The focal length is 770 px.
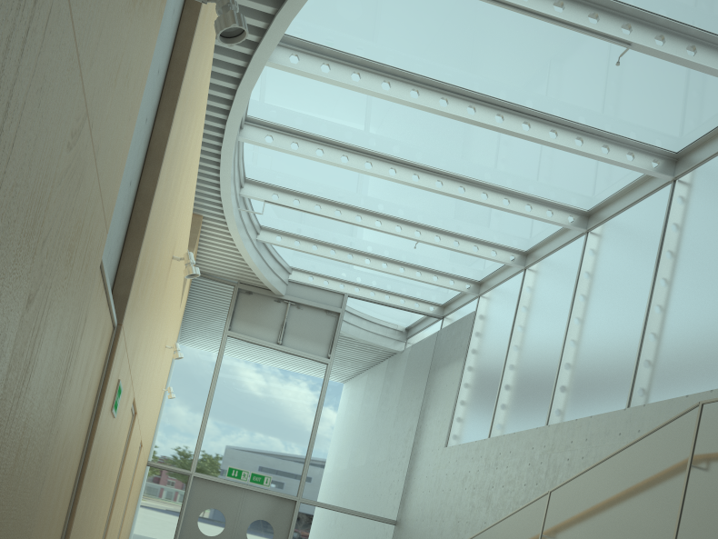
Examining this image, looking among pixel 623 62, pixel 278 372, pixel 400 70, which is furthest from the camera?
pixel 278 372

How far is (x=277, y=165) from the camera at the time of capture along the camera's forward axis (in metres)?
10.8

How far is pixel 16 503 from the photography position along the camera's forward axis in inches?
63.3

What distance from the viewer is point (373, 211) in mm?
11645

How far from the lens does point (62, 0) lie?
124 centimetres

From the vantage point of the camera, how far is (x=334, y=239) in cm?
1299

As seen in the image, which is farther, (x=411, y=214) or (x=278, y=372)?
(x=278, y=372)

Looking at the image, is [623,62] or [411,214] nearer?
[623,62]

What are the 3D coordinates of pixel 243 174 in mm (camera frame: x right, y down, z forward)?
(-1554, -1207, 11069)

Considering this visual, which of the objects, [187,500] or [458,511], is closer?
[458,511]

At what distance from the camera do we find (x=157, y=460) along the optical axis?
13131 millimetres

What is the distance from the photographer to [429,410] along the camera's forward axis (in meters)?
14.2

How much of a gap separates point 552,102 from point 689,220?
1812 mm

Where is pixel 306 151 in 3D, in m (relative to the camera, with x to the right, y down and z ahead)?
(-0.62, -1.31, 9.83)

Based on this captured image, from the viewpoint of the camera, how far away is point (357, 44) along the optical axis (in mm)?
8035

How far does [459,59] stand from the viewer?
7.99 m

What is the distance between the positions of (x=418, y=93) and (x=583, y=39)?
1.65 metres

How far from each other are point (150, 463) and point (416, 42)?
27.7 feet

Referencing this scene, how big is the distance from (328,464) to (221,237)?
178 inches

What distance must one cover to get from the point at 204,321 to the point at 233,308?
1.88 feet

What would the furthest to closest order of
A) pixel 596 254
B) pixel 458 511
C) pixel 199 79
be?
pixel 458 511
pixel 596 254
pixel 199 79

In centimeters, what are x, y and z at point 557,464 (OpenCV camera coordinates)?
(235, 224, 894)

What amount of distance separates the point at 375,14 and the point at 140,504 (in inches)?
351
